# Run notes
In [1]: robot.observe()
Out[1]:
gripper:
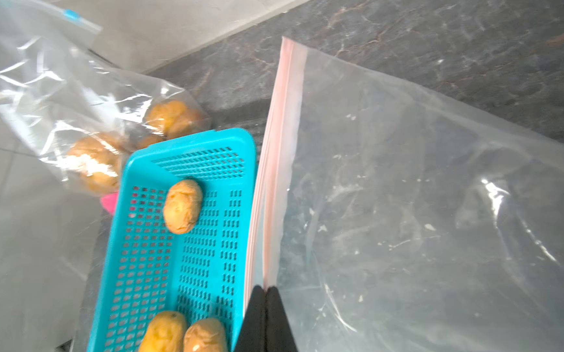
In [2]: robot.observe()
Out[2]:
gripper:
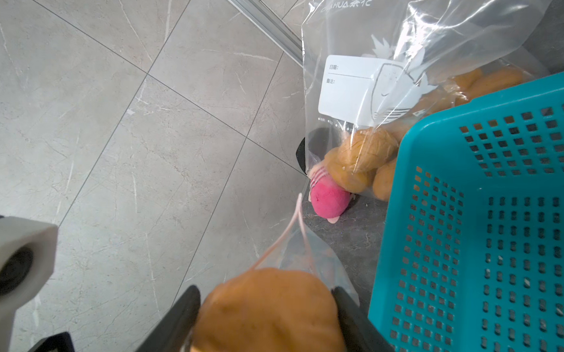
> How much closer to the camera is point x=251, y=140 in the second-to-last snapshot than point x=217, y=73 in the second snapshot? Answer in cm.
28.1 centimetres
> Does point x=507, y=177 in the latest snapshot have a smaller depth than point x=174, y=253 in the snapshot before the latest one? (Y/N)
Y
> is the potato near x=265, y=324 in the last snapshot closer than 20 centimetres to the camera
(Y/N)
Y
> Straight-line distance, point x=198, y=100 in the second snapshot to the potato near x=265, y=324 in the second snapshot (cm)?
around 50.6 centimetres
